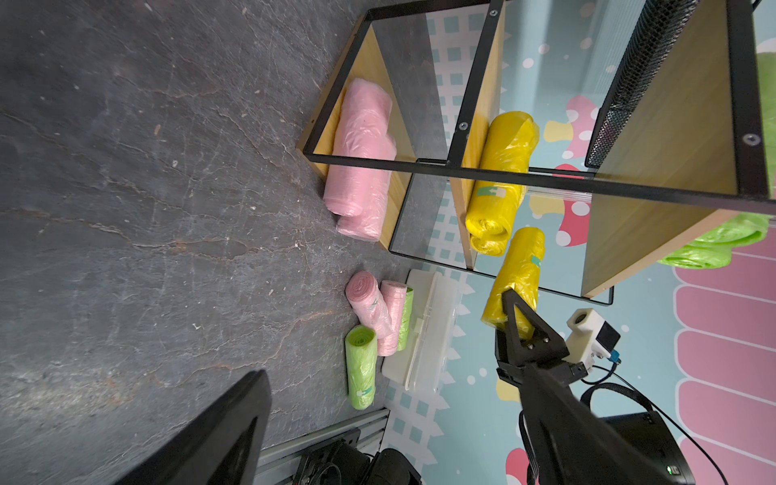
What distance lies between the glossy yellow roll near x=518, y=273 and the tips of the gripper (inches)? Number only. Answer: 12.6
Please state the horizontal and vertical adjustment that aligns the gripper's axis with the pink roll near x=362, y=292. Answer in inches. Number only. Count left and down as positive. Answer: [1.8, 6.9]
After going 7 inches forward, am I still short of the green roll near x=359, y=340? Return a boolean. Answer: true
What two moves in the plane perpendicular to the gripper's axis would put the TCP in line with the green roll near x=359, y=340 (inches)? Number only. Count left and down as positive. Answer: [2.1, 10.6]
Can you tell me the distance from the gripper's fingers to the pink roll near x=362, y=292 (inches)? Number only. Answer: 12.9
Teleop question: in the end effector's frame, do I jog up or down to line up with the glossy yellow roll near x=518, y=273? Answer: down
